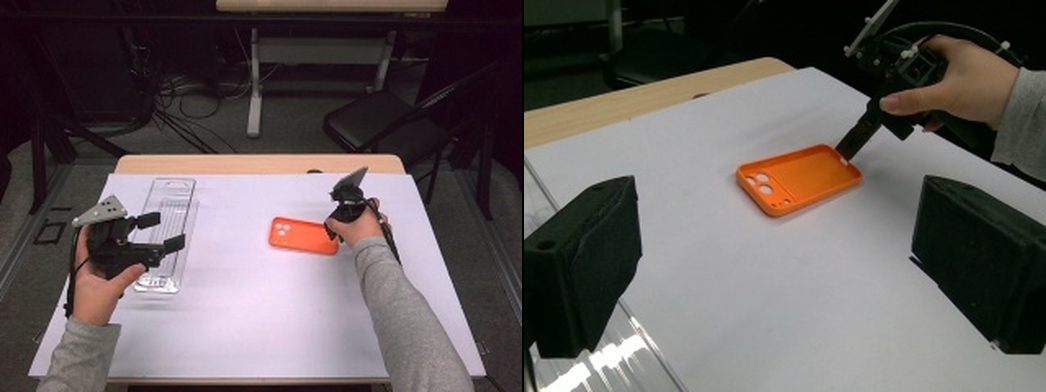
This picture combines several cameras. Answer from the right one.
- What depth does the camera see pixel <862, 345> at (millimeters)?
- 284 mm or so.
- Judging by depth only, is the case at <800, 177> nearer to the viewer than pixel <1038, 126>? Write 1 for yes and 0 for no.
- 0
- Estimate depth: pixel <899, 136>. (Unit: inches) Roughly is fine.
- 16 in or so.
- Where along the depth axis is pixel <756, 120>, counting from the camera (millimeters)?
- Looks like 495 mm.
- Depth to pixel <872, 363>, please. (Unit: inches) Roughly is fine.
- About 11 in.
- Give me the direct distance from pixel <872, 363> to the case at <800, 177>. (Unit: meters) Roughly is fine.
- Around 0.21 m.
